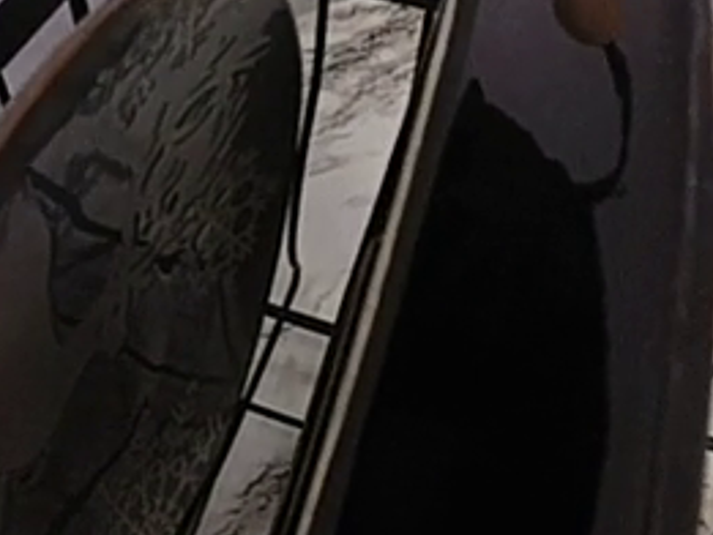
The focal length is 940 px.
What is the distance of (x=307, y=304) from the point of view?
336 millimetres

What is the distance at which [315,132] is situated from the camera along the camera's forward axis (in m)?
0.384

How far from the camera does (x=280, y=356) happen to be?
322 millimetres

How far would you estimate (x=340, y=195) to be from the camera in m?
0.367
